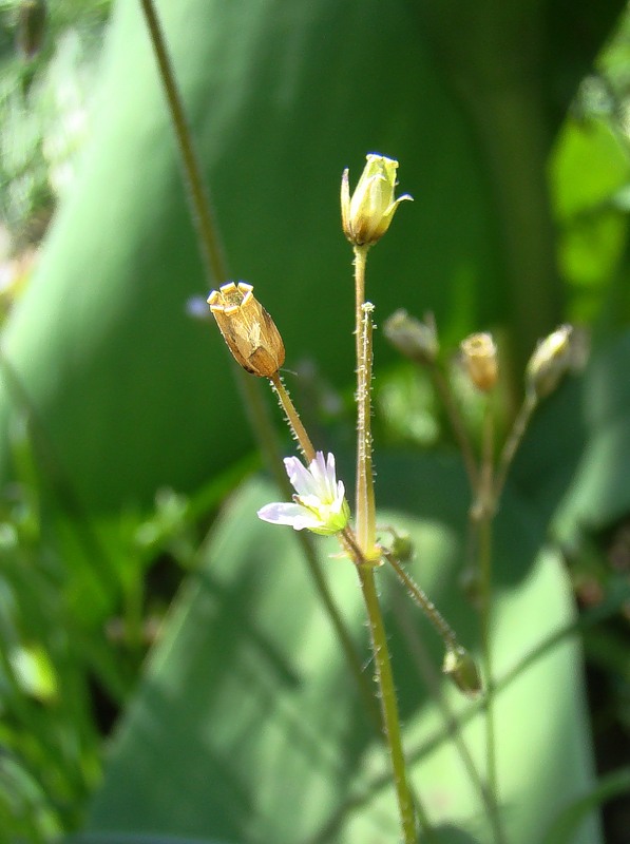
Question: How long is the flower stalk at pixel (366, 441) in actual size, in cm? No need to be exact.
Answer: 2 cm

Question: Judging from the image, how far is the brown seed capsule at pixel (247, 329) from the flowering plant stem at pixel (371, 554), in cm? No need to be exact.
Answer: 2 cm

